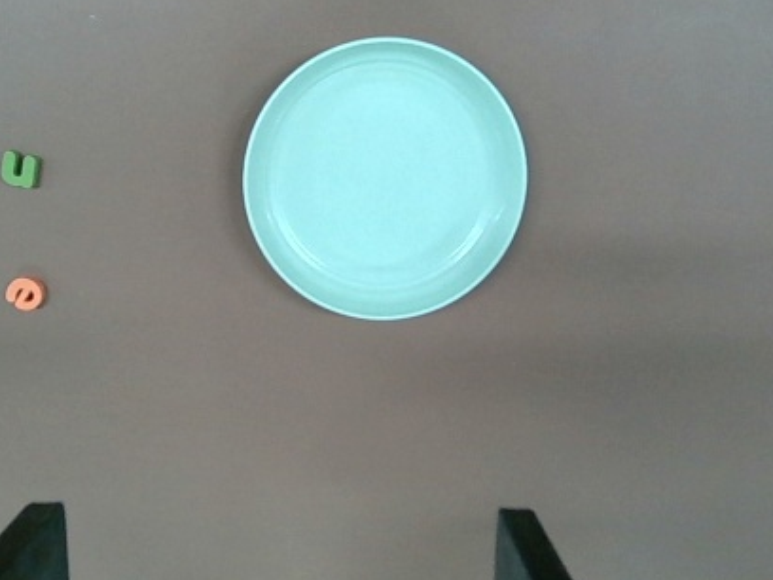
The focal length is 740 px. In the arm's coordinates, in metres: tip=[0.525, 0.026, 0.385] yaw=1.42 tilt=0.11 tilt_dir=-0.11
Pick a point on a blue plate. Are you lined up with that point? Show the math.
Blue plate: at (383, 165)
Where the gripper would land: (313, 224)
Error right in the image ≈ 0.051 m
Error up in the image ≈ 0.041 m
Image right, in the arm's axes = (cos(yaw), sin(yaw)) = (cos(1.42), sin(1.42)) = (0.150, 0.989)
Image up, in the arm's axes = (-sin(yaw), cos(yaw)) = (-0.989, 0.150)
Move = error right × image right + error up × image up = 0.051 × (0.150, 0.989) + 0.041 × (-0.989, 0.150) = (-0.033, 0.057) m
Target = tip + move = (0.525, 0.026) + (-0.033, 0.057) = (0.492, 0.083) m
Length of the move = √((-0.033)² + 0.057²) = 0.066 m
Lined up (within 0.02 m)? 0.066 ≥ 0.02, so no
